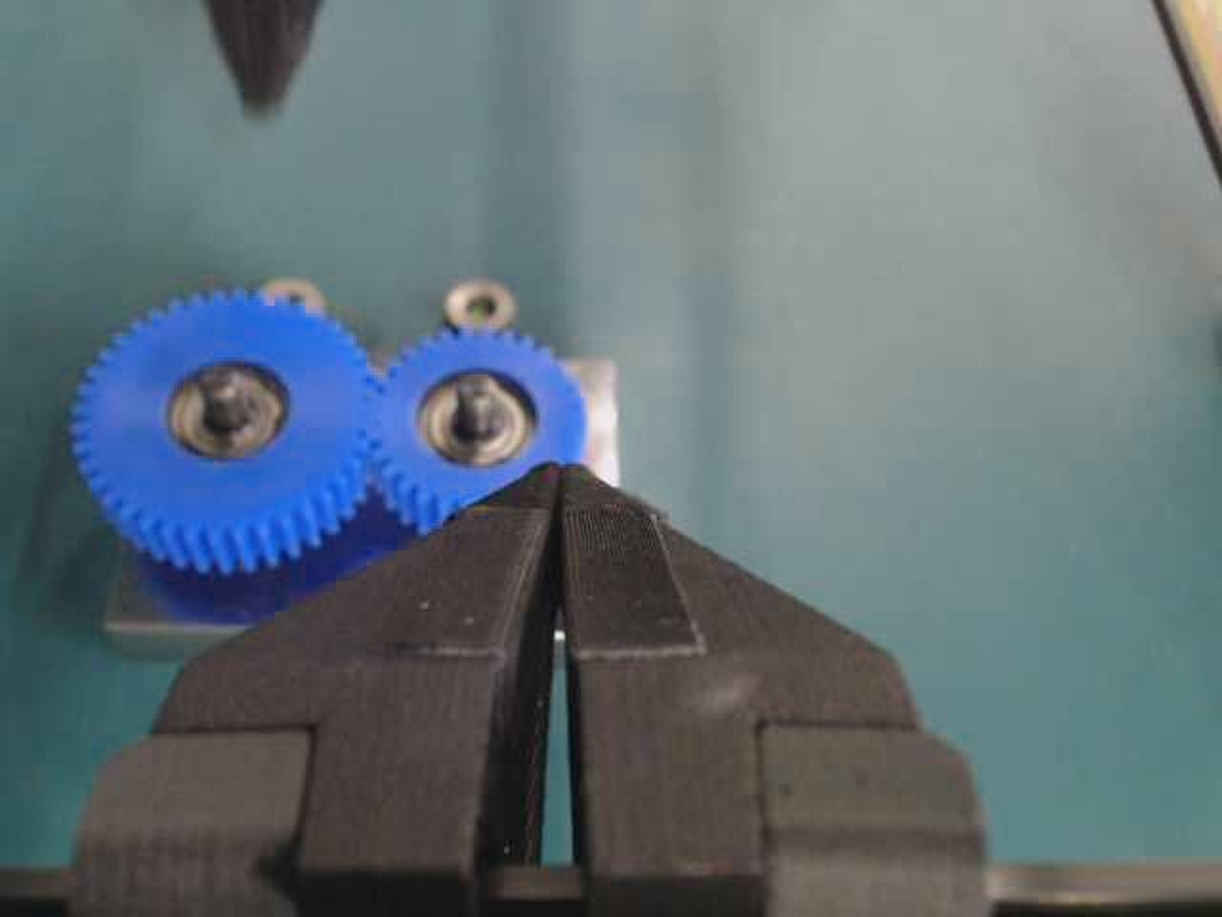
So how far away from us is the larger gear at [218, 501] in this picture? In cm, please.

33.0

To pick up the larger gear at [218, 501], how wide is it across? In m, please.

0.083

